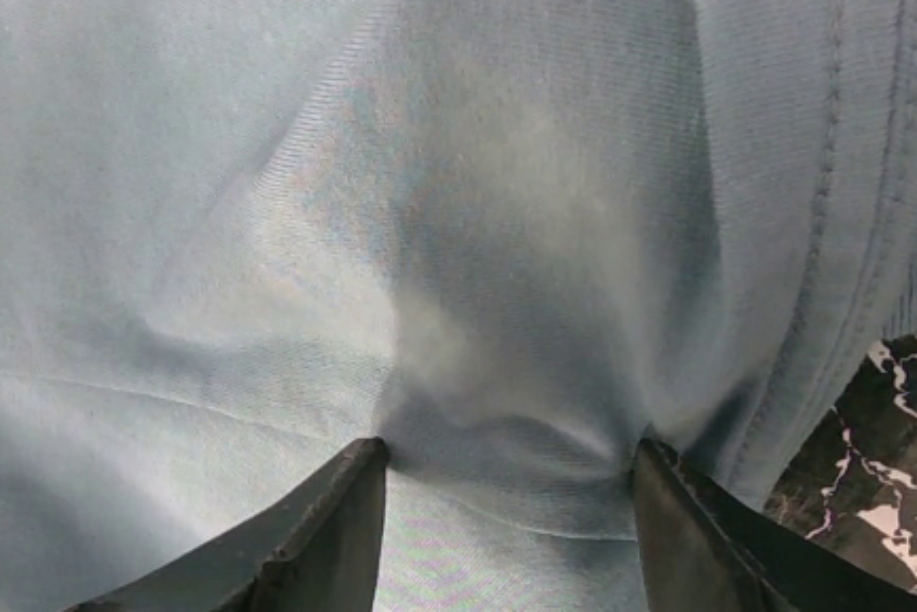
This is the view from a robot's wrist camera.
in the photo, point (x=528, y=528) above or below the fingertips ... below
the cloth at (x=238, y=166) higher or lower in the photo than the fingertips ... higher
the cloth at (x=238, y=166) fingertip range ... 69 mm
